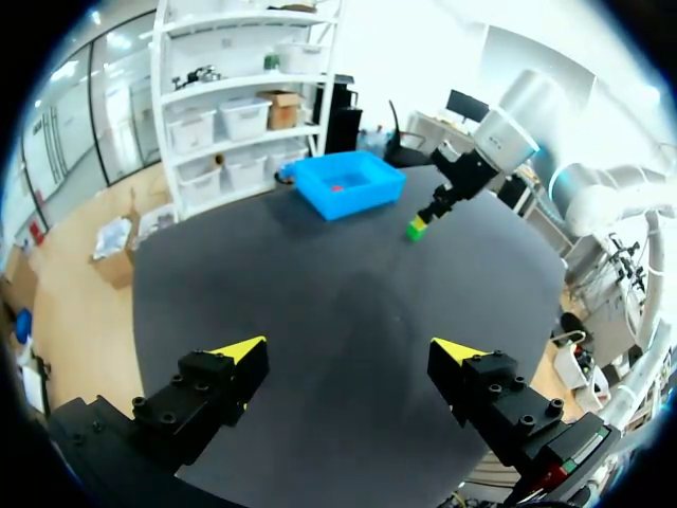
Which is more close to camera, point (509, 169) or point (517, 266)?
Point (509, 169) sits closer.

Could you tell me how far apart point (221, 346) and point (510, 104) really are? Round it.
Looks like 53 centimeters.

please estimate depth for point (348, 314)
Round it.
The depth is 33 centimeters.

